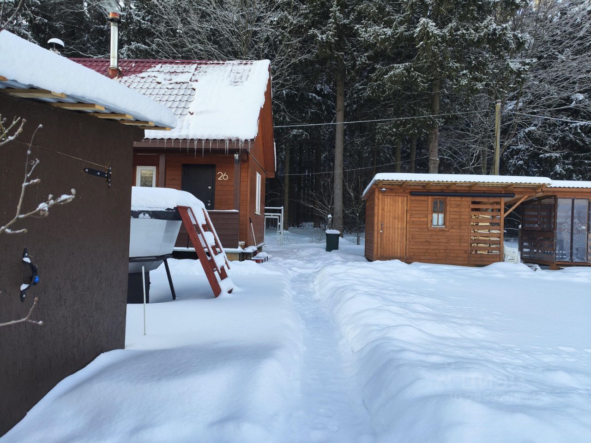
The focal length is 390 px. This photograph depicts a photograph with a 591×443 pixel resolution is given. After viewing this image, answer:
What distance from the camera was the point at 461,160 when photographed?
23.0m

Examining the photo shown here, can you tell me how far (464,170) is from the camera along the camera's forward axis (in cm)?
2388

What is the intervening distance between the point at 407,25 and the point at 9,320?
18.6 m

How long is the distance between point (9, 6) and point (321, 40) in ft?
60.6

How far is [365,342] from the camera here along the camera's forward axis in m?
4.14

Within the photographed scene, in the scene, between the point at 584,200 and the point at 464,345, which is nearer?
the point at 464,345

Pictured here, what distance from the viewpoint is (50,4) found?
68.3ft

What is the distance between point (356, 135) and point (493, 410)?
2415cm

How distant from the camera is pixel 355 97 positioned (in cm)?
2189

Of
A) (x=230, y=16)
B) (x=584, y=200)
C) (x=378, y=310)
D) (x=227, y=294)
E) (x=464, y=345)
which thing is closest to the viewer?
(x=464, y=345)

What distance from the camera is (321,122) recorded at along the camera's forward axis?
2455 centimetres

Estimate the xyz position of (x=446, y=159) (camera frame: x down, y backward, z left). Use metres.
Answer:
(-4.10, -26.08, -9.98)

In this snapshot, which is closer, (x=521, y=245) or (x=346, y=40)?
(x=521, y=245)

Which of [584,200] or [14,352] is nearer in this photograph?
[14,352]

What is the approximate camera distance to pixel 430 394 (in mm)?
2701

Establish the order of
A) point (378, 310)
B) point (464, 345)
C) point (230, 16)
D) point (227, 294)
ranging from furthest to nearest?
point (230, 16) → point (227, 294) → point (378, 310) → point (464, 345)

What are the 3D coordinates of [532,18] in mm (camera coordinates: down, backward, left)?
(-9490, -18469, -11066)

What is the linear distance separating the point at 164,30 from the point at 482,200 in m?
16.1

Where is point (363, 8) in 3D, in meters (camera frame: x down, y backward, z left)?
(-9.57, -17.70, -3.05)

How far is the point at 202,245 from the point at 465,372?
4027 millimetres

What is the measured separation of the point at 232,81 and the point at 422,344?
411 inches

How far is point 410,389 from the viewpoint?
2.81 metres

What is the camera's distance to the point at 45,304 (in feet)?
8.71
